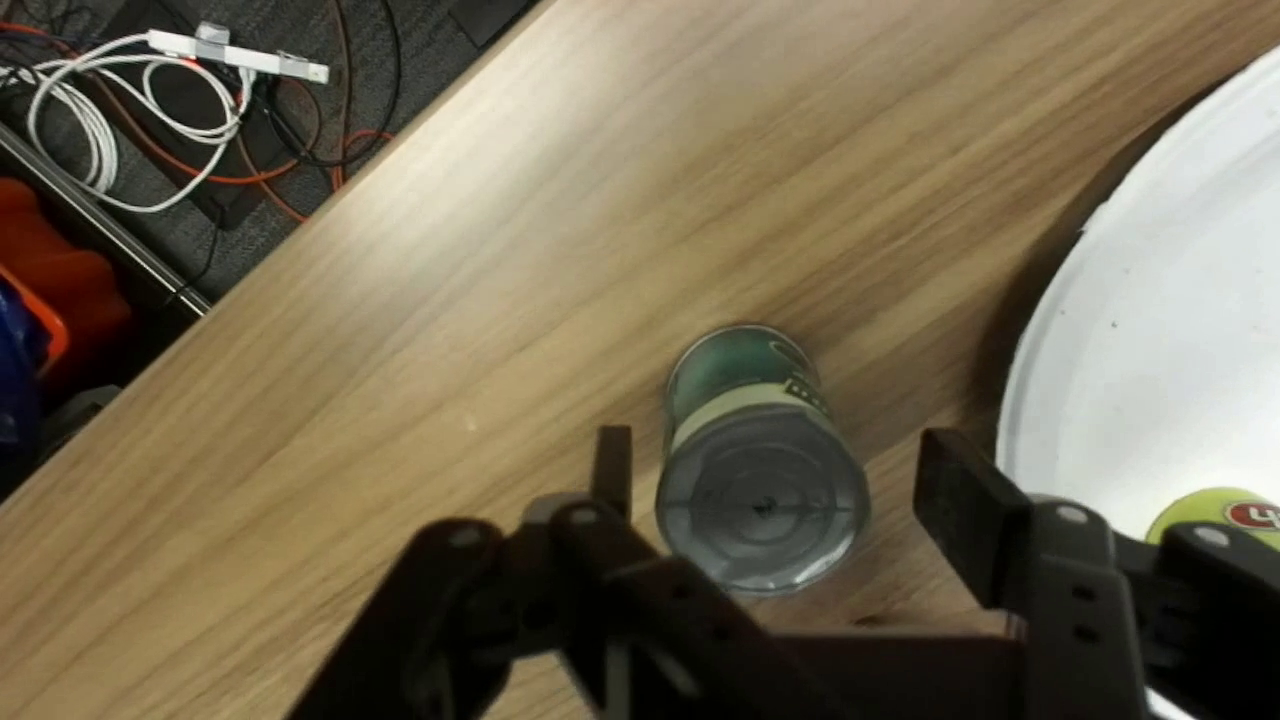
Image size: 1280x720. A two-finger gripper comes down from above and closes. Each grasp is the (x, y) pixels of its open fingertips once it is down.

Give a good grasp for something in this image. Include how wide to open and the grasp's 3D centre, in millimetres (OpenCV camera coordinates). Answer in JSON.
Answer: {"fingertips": [[620, 465], [888, 417]], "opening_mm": 66, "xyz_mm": [27, 19, 181]}

